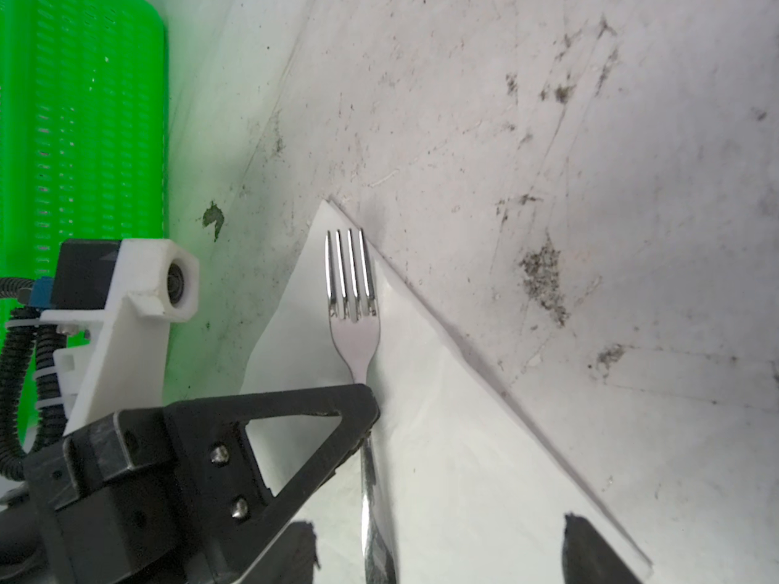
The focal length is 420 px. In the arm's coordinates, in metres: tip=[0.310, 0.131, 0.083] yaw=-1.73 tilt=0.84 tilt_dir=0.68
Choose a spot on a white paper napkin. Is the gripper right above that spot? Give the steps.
White paper napkin: pixel (482, 495)
Going straight down, the gripper lands at: (549, 464)
Error right in the picture ≈ -0.027 m
Error up in the picture ≈ -0.015 m
Picture right, in the arm's axes = (cos(yaw), sin(yaw)) = (cos(-1.73), sin(-1.73)) = (-0.159, -0.987)
Picture up, in the arm's axes = (-sin(yaw), cos(yaw)) = (0.987, -0.159)
Move = error right * picture right + error up * picture up = -0.027 * (-0.159, -0.987) + (-0.015) * (0.987, -0.159) = (-0.011, 0.029) m
New position = tip + move = (0.310, 0.131) + (-0.011, 0.029) = (0.299, 0.160) m
Length of the move = sqrt((-0.011)^2 + 0.029^2) = 0.031 m
Lined up (within 0.02 m)? 0.031 >= 0.02, so no
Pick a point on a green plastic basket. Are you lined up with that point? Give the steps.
Green plastic basket: pixel (66, 50)
Going straight down, the gripper lands at: (549, 464)
Error right in the picture ≈ -0.300 m
Error up in the picture ≈ 0.223 m
Picture right, in the arm's axes = (cos(yaw), sin(yaw)) = (cos(-1.73), sin(-1.73)) = (-0.159, -0.987)
Picture up, in the arm's axes = (-sin(yaw), cos(yaw)) = (0.987, -0.159)
Move = error right * picture right + error up * picture up = -0.300 * (-0.159, -0.987) + 0.223 * (0.987, -0.159) = (0.268, 0.261) m
New position = tip + move = (0.310, 0.131) + (0.268, 0.261) = (0.578, 0.392) m
Length of the move = sqrt(0.268^2 + 0.261^2) = 0.374 m
Lined up (within 0.02 m)? 0.374 >= 0.02, so no
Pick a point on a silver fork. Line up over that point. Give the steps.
Silver fork: pixel (354, 323)
Going straight down, the gripper lands at: (549, 464)
Error right in the picture ≈ -0.093 m
Error up in the picture ≈ 0.048 m
Picture right, in the arm's axes = (cos(yaw), sin(yaw)) = (cos(-1.73), sin(-1.73)) = (-0.159, -0.987)
Picture up, in the arm's axes = (-sin(yaw), cos(yaw)) = (0.987, -0.159)
Move = error right * picture right + error up * picture up = -0.093 * (-0.159, -0.987) + 0.048 * (0.987, -0.159) = (0.062, 0.084) m
New position = tip + move = (0.310, 0.131) + (0.062, 0.084) = (0.372, 0.215) m
Length of the move = sqrt(0.062^2 + 0.084^2) = 0.104 m
Already lined up (within 0.02 m)? 0.104 >= 0.02, so no
